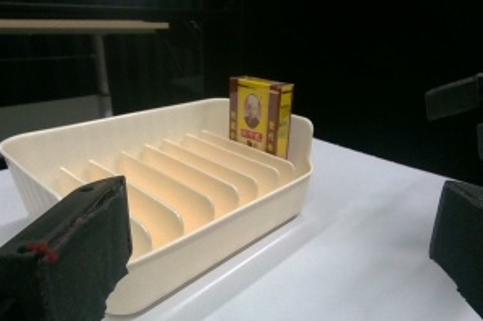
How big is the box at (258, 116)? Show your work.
Real span ≈ 6.3 cm
Edges: (256, 147), (262, 79)
Span in pixels = sqrt((262 - 256)^2 + (147 - 79)^2) = 68 px
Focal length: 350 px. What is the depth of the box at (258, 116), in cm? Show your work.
Distance from the camera = focal length * real span / span in pixels = 350 * 6.3 / 68 = 32.4 cm
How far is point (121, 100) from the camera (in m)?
2.332
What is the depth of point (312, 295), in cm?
25.4
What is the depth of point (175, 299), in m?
0.243
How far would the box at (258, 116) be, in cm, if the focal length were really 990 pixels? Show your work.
Distance from the camera = focal length * real span / span in pixels = 990 * 6.3 / 68 = 91.7 cm
